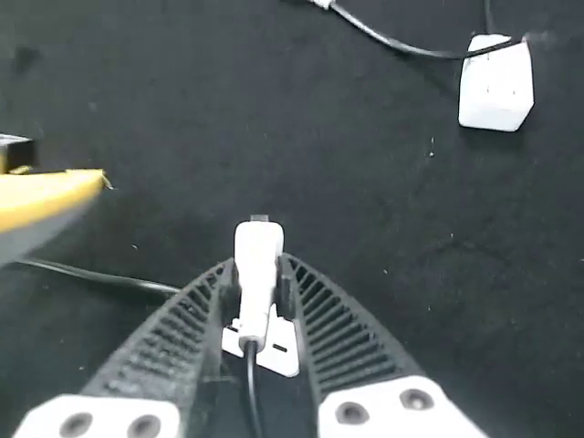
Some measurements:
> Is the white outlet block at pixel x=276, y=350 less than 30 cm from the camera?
yes
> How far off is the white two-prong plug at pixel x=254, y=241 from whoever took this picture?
about 13.5 cm
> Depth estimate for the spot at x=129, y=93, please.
about 24.6 cm
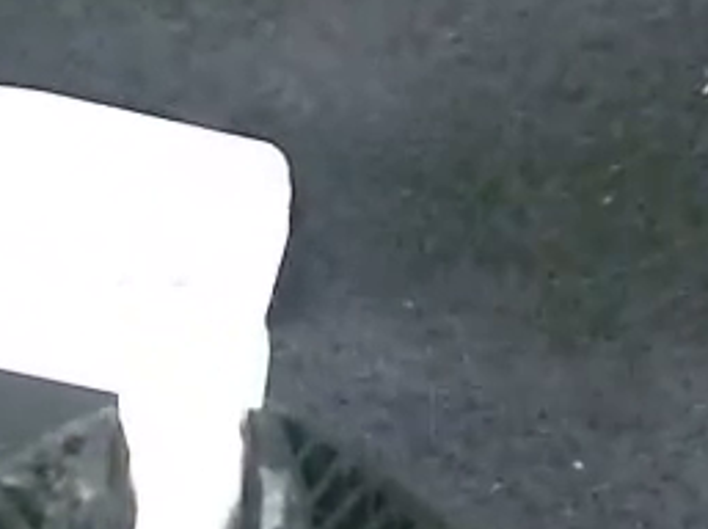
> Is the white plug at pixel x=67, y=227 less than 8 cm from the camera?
no
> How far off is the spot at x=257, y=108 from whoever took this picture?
about 14.9 cm
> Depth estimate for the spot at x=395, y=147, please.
about 15.2 cm
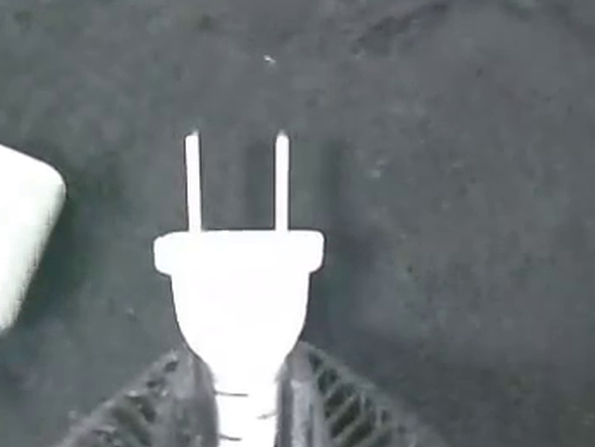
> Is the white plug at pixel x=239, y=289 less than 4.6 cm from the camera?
no
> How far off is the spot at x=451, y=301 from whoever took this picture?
about 13.1 cm
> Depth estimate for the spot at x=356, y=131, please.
about 12.9 cm
